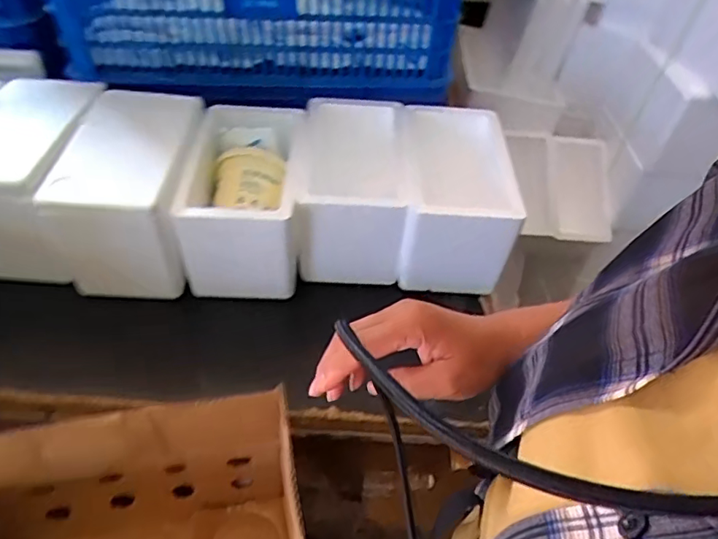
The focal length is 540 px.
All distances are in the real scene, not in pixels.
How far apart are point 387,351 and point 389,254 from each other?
392 mm

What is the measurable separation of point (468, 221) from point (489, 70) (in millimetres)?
594

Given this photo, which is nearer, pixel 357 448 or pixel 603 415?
pixel 603 415

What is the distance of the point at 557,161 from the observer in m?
1.158

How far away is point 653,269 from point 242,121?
2.084ft

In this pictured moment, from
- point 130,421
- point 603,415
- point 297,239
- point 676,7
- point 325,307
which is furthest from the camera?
point 676,7

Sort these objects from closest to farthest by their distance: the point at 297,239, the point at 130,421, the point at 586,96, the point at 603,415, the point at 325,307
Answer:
the point at 603,415 → the point at 130,421 → the point at 297,239 → the point at 325,307 → the point at 586,96

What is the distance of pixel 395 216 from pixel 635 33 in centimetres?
66.1

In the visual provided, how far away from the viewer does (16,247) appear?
27.46 inches

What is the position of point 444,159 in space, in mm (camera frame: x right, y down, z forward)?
(126, -162, 796)

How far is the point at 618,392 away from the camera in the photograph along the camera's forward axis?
0.825ft

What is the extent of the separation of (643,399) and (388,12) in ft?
2.261

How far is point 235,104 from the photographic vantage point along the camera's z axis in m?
0.811

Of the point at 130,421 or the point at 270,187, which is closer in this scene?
the point at 130,421

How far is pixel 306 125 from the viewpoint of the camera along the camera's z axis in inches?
32.49

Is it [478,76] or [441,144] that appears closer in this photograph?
[441,144]

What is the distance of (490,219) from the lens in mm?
678

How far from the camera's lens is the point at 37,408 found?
644 millimetres

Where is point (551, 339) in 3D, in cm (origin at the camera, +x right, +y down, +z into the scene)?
(11.5, 4.2, 32.3)

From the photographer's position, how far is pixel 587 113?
1.169 metres

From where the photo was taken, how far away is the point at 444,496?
69.6cm

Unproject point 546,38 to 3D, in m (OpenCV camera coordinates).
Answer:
(0.380, -0.469, 1.098)

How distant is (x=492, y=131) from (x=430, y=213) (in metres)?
0.230
